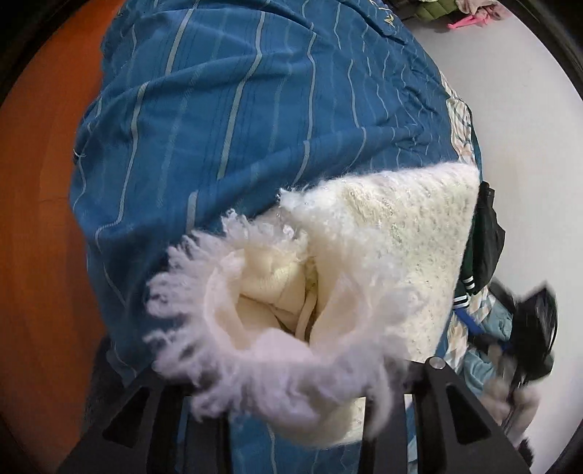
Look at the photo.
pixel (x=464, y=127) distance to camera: 27.6 inches
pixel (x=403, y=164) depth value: 13.8 inches
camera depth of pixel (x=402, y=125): 14.3 inches
